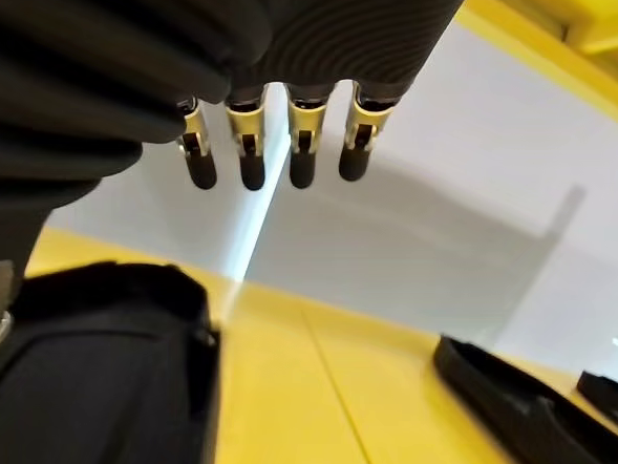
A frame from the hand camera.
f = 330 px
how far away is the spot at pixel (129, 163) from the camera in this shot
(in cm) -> 7.7 cm
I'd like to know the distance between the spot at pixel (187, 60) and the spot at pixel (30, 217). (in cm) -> 6.3 cm
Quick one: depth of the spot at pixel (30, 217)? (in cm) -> 8.3 cm
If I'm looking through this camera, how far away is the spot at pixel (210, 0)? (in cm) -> 5.2 cm
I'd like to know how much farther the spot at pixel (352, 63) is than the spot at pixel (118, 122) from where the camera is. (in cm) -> 2.2 cm
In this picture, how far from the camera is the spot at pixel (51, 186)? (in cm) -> 7.5 cm
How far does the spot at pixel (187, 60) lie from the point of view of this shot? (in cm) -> 5.8 cm
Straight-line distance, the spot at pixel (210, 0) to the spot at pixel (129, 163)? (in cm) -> 4.2 cm
